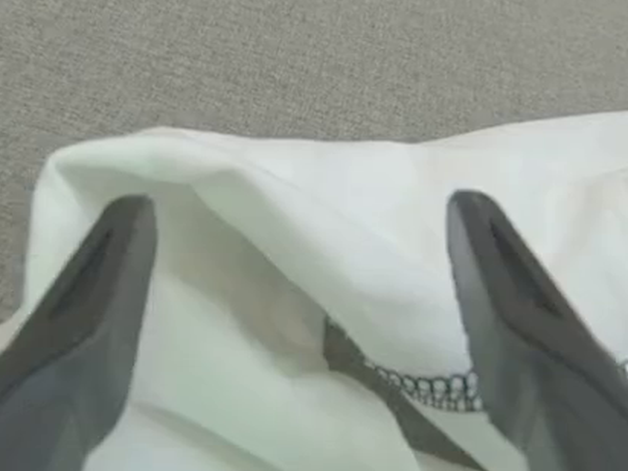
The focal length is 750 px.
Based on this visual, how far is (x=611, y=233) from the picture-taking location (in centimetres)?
18.9

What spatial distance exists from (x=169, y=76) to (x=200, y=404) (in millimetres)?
104

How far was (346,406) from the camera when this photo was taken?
142 millimetres

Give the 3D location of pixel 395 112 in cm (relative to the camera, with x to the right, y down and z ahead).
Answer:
(2.4, -3.8, 22.5)

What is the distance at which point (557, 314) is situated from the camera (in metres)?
0.086

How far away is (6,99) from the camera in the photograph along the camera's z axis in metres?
0.189

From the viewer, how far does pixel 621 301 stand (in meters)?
0.182

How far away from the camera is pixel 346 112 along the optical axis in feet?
0.718

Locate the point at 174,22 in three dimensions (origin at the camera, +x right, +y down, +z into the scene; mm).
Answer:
(-44, -67, 225)

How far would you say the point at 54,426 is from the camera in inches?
2.89

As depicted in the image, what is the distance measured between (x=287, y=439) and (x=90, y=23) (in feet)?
0.462

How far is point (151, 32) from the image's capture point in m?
0.220

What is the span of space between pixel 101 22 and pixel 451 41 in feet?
0.395

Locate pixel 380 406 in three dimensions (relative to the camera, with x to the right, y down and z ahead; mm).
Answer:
(12, 32, 144)

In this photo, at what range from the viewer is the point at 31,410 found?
0.073 m

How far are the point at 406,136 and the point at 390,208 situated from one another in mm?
51
